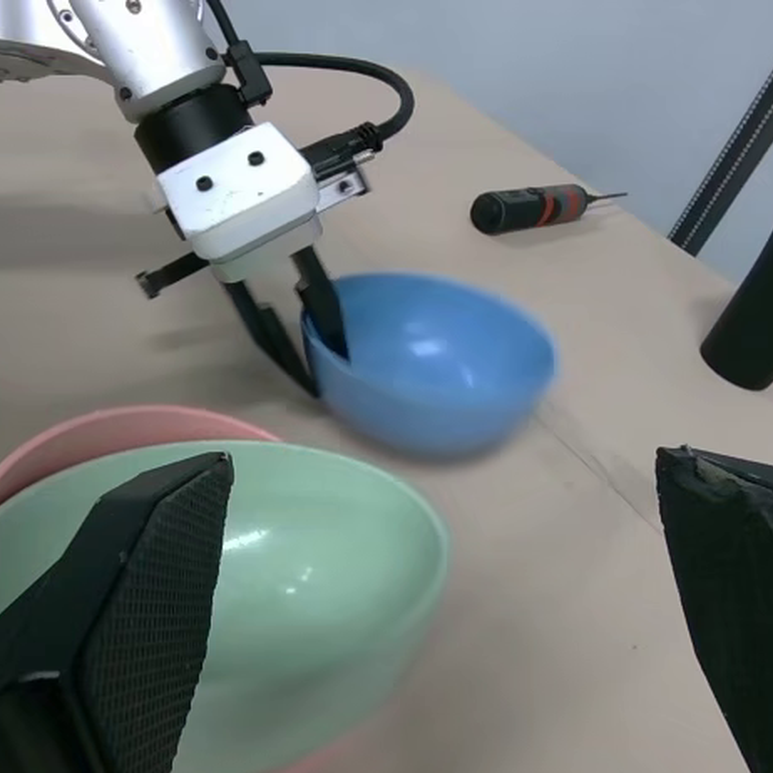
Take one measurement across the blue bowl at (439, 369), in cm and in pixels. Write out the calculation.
Actual size ≈ 12.6 cm
Opposite edges: (302, 319), (536, 405)
Size in the image = √((536 − 302)² + (405 − 319)²) = 249 px
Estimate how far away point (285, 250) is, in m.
0.275
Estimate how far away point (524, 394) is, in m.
0.327
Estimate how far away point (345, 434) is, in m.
0.344
